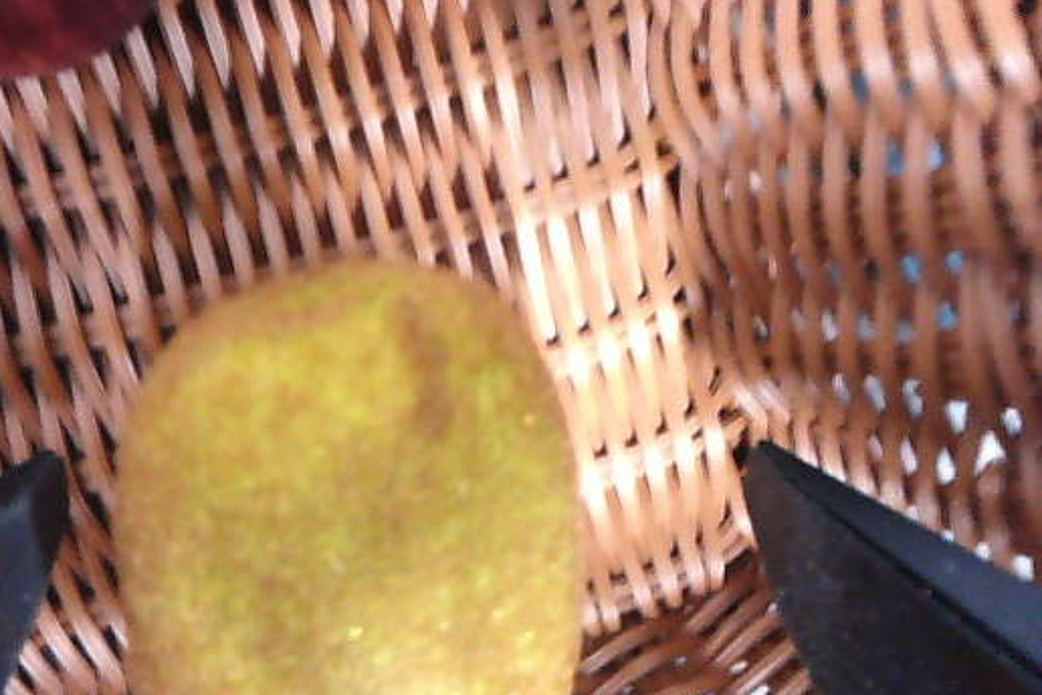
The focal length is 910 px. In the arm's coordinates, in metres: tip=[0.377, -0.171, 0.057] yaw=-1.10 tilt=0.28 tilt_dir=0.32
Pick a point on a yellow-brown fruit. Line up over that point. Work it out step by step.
Yellow-brown fruit: pixel (352, 510)
Going straight down, the gripper lands at: (418, 472)
Offset right in the image ≈ -0.009 m
Offset up in the image ≈ 0.005 m (measured parallel to the ground, though from here the point appears below the landing spot)
Image right, in the arm's axes = (cos(yaw), sin(yaw)) = (cos(-1.10), sin(-1.10)) = (0.454, -0.891)
Image up, in the arm's axes = (-sin(yaw), cos(yaw)) = (0.891, 0.454)
Move = offset right × image right + offset up × image up = -0.009 × (0.454, -0.891) + 0.005 × (0.891, 0.454) = (0.000, 0.010) m
Target = tip + move = (0.377, -0.171) + (0.000, 0.010) = (0.377, -0.161) m
Length of the move = √(0.000² + 0.010²) = 0.010 m
Lined up before moving (within 0.02 m)? 0.010 < 0.02, so yes
